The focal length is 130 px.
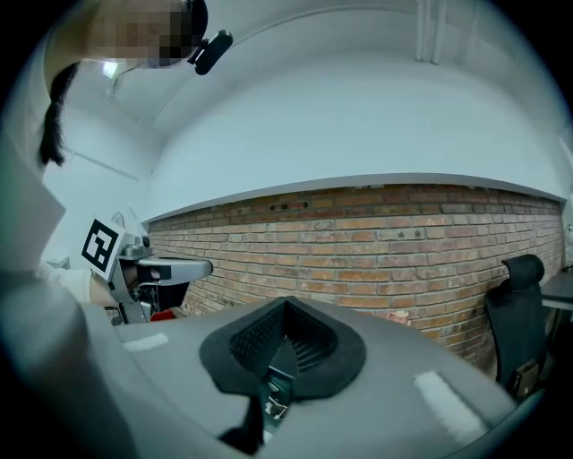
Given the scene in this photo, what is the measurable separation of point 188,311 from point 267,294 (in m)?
0.854

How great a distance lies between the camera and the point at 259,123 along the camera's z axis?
806 mm

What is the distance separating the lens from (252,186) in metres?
0.697

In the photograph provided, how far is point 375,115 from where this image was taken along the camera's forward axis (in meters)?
0.519

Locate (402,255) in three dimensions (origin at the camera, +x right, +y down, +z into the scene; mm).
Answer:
(519, 119, 496)

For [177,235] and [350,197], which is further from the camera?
[177,235]

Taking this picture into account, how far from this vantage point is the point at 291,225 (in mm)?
721

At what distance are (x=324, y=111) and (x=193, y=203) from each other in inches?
42.19

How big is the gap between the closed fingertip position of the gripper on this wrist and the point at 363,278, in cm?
58.6

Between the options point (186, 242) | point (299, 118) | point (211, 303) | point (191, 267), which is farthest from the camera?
point (186, 242)

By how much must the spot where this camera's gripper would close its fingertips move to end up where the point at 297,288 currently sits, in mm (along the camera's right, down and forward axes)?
(61, 240, 537)

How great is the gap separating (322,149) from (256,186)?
0.381 m

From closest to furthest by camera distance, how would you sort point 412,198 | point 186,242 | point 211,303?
point 412,198 < point 211,303 < point 186,242

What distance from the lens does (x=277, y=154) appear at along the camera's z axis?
26.74 inches

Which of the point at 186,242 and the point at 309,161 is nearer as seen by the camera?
the point at 309,161

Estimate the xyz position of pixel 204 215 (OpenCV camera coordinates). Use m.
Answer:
(-0.684, -0.116, 1.027)

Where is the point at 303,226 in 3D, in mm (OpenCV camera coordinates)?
(84, -16, 697)

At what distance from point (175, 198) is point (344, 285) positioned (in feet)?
4.945

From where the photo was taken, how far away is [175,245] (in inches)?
45.17

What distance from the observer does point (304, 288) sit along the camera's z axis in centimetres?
63.1

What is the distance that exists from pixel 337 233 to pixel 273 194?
0.396 metres

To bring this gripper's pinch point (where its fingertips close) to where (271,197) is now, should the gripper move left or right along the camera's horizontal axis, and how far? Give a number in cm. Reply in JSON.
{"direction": "left", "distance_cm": 8.4}

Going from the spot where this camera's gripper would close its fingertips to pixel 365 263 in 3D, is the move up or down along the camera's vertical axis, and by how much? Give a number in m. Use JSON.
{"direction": "down", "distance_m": 0.099}

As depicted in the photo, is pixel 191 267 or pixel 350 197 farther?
pixel 350 197

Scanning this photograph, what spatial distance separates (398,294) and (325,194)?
59.5cm

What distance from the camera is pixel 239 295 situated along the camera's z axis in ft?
2.492

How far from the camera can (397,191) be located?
549 millimetres
